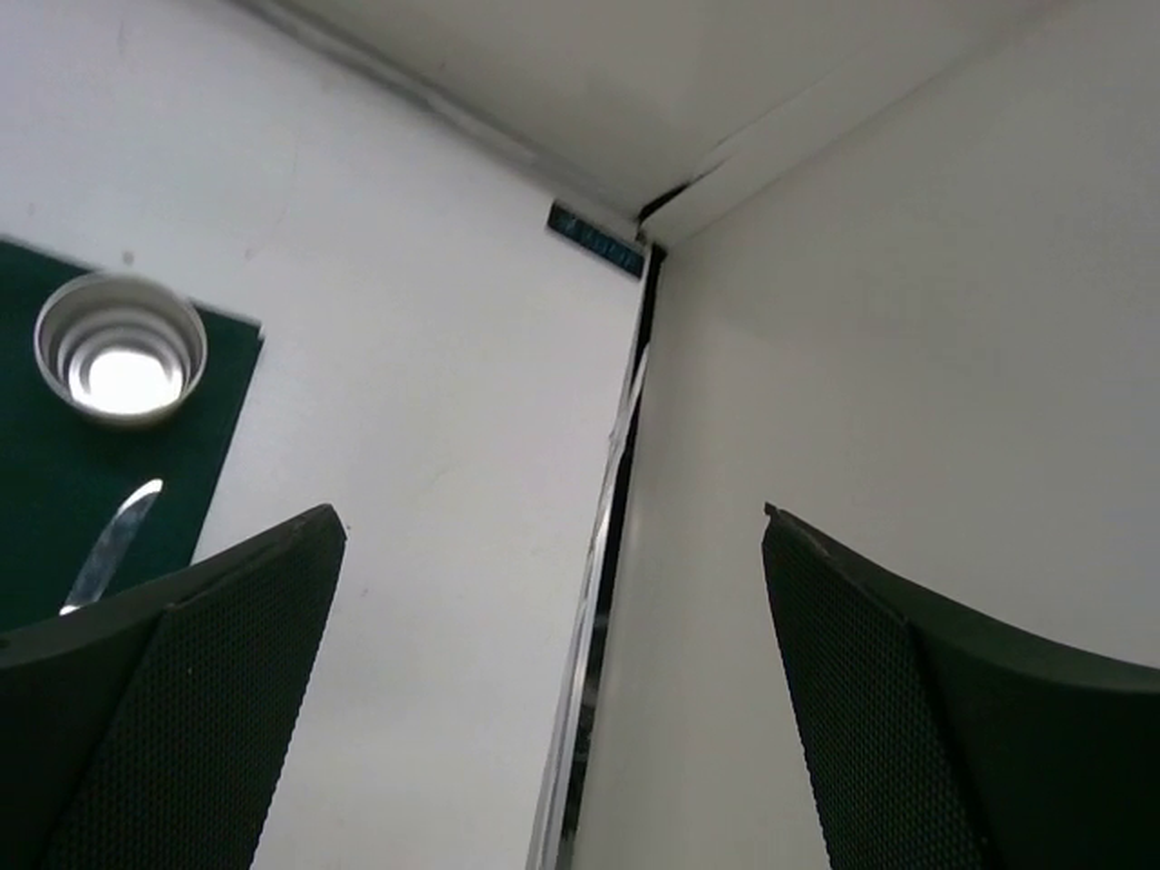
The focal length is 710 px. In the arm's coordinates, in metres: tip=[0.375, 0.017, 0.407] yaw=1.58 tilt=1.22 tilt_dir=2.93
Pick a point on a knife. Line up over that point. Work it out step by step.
Knife: pixel (106, 553)
Spot straight below the gripper: (264, 602)
Offset right in the image ≈ -0.093 m
Offset up in the image ≈ 0.024 m
Image right, in the arm's axes = (cos(yaw), sin(yaw)) = (cos(1.58), sin(1.58)) = (-0.009, 1.000)
Image up, in the arm's axes = (-sin(yaw), cos(yaw)) = (-1.000, -0.009)
Move = offset right × image right + offset up × image up = -0.093 × (-0.009, 1.000) + 0.024 × (-1.000, -0.009) = (-0.023, -0.093) m
Goal = tip + move = (0.375, 0.017) + (-0.023, -0.093) = (0.352, -0.076) m
Distance to move = √((-0.023)² + (-0.093)²) = 0.096 m
Lined up before the move (within 0.02 m)? 0.096 ≥ 0.02, so no
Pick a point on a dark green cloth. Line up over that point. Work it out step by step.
Dark green cloth: pixel (69, 470)
Spot straight below the gripper: (264, 602)
Offset right in the image ≈ -0.118 m
Offset up in the image ≈ 0.071 m
Image right, in the arm's axes = (cos(yaw), sin(yaw)) = (cos(1.58), sin(1.58)) = (-0.009, 1.000)
Image up, in the arm's axes = (-sin(yaw), cos(yaw)) = (-1.000, -0.009)
Move = offset right × image right + offset up × image up = -0.118 × (-0.009, 1.000) + 0.071 × (-1.000, -0.009) = (-0.070, -0.119) m
Goal = tip + move = (0.375, 0.017) + (-0.070, -0.119) = (0.305, -0.102) m
Distance to move = √((-0.070)² + (-0.119)²) = 0.138 m
Lined up before the move (within 0.02 m)? 0.138 ≥ 0.02, so no
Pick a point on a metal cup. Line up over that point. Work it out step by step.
Metal cup: pixel (118, 343)
Spot straight below the gripper: (264, 602)
Offset right in the image ≈ -0.107 m
Offset up in the image ≈ 0.154 m
Image right, in the arm's axes = (cos(yaw), sin(yaw)) = (cos(1.58), sin(1.58)) = (-0.009, 1.000)
Image up, in the arm's axes = (-sin(yaw), cos(yaw)) = (-1.000, -0.009)
Move = offset right × image right + offset up × image up = -0.107 × (-0.009, 1.000) + 0.154 × (-1.000, -0.009) = (-0.153, -0.108) m
Goal = tip + move = (0.375, 0.017) + (-0.153, -0.108) = (0.222, -0.091) m
Distance to move = √((-0.153)² + (-0.108)²) = 0.187 m
Lined up before the move (within 0.02 m)? 0.187 ≥ 0.02, so no
